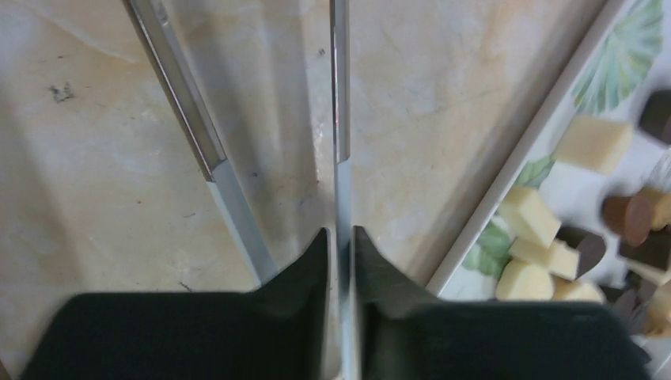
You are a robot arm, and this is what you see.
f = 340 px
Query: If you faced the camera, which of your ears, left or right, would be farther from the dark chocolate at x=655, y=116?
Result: right
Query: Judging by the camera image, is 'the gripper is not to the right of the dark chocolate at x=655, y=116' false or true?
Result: true
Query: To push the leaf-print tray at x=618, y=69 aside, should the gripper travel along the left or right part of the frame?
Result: right
